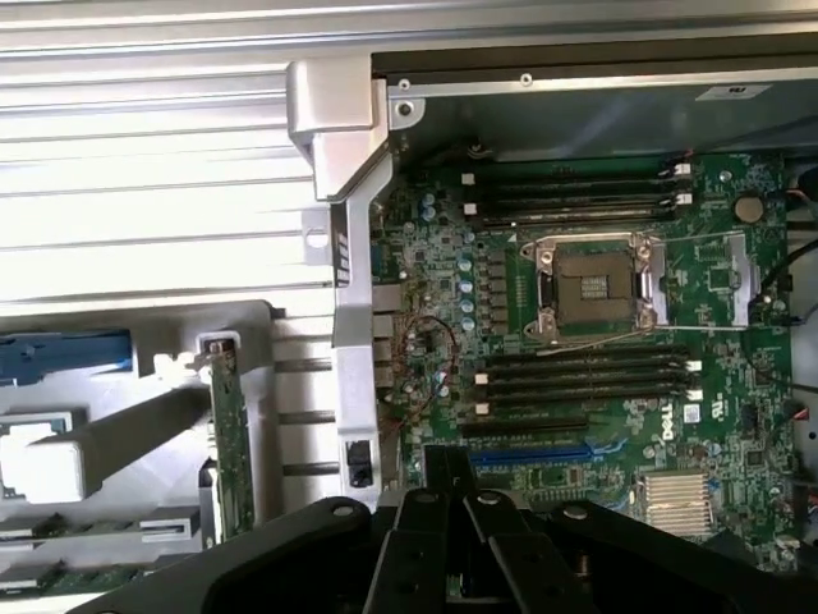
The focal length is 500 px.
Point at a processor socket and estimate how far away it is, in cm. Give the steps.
Pixel: (597, 284)
Edge pixels: (539, 290), (659, 284)
Span in the image = √((659 - 539)² + (290 - 284)²) = 120 px
True span ≈ 8.3 cm
Distance = focal length × true span / span in the image = 500 × 8.3 / 120 = 34.6 cm
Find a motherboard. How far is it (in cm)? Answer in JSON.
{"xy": [583, 333], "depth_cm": 35.4}
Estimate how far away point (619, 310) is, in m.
0.353
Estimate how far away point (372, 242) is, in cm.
35.2
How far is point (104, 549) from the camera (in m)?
0.367
